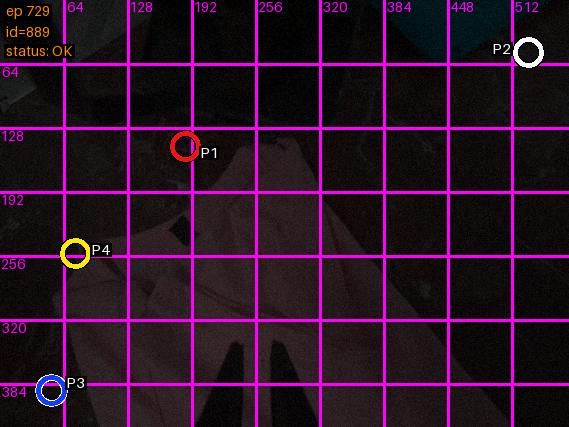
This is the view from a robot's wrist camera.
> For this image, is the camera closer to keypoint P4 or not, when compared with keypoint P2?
yes
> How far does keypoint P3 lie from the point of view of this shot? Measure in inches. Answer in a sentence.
Keypoint P3 has a depth from the camera of 6.4 inches.
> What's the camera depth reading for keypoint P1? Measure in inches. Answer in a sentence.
The photo places keypoint P1 at a depth of 8.5 inches.
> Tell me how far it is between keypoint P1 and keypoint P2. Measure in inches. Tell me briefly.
Straight-line distance, keypoint P1 to keypoint P2: 12.2 inches.
